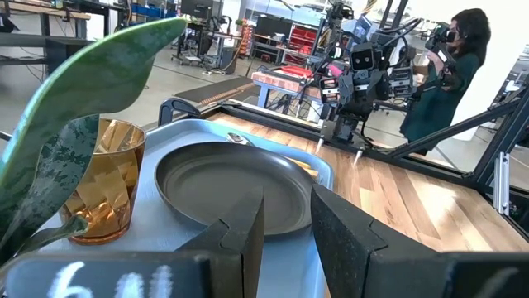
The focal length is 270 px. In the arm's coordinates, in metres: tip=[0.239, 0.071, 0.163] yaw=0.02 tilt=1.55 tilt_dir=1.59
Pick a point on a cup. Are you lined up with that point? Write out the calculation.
Cup: pixel (102, 199)
Spot straight below the gripper: below the image
Error right in the image ≈ -0.149 m
Error up in the image ≈ 0.125 m
Image right, in the arm's axes = (cos(yaw), sin(yaw)) = (cos(0.02), sin(0.02)) = (1.000, 0.020)
Image up, in the arm's axes = (-sin(yaw), cos(yaw)) = (-0.020, 1.000)
Move = error right * image right + error up * image up = -0.149 * (1.000, 0.020) + 0.125 * (-0.020, 1.000) = (-0.151, 0.122) m
Target = tip + move = (0.239, 0.071) + (-0.151, 0.122) = (0.088, 0.193) m
Length of the move = sqrt((-0.151)^2 + 0.122^2) = 0.194 m
Lined up (within 0.02 m)? 0.194 >= 0.02, so no
